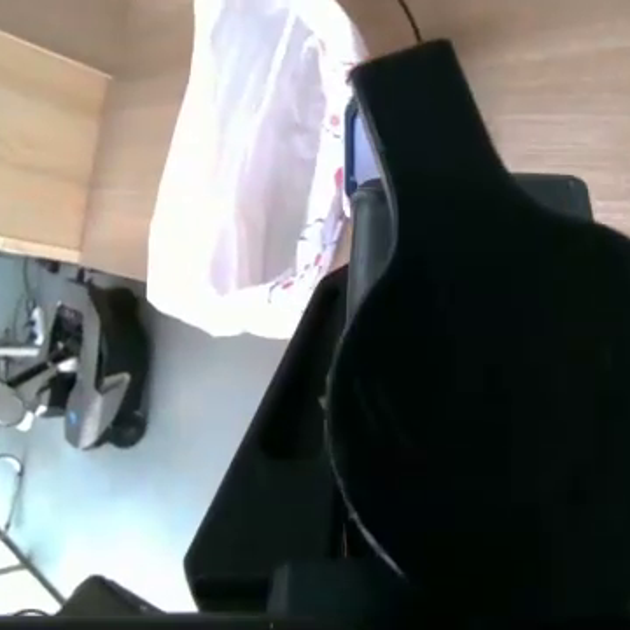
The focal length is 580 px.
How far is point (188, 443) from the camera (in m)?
1.970
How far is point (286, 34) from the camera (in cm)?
62.5
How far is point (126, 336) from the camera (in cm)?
211.0
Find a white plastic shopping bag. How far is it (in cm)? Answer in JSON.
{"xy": [249, 210], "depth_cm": 67.7}
